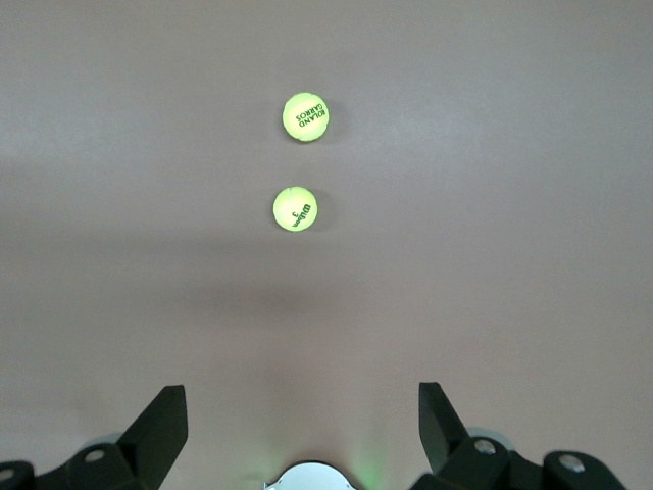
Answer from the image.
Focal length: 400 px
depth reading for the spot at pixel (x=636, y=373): 66.5 centimetres
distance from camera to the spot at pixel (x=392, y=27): 59.0 centimetres
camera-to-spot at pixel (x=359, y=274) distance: 65.8 centimetres
